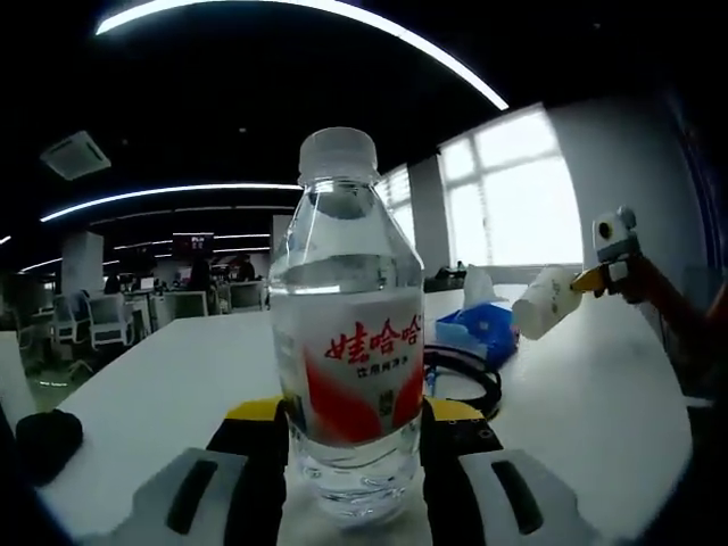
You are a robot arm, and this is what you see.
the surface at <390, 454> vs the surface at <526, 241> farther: The surface at <526, 241>.
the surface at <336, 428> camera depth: 7.8cm.
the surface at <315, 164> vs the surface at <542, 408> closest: The surface at <315, 164>.
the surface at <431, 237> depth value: 310.4cm.
